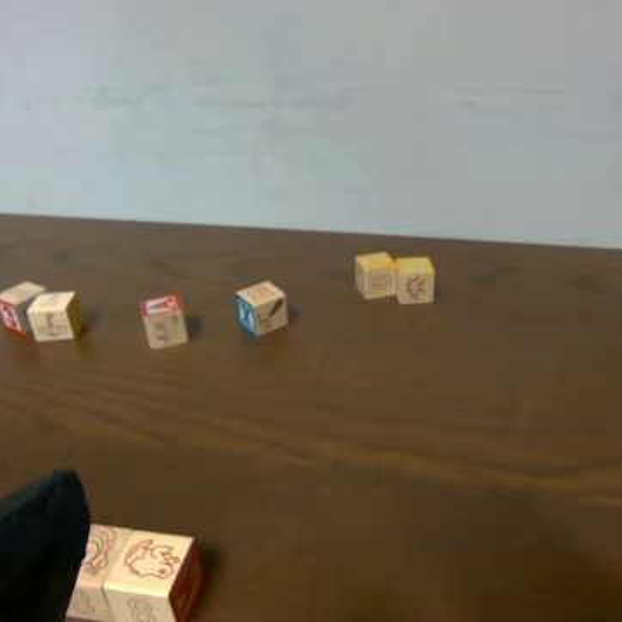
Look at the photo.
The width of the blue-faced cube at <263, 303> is 3.8 cm.
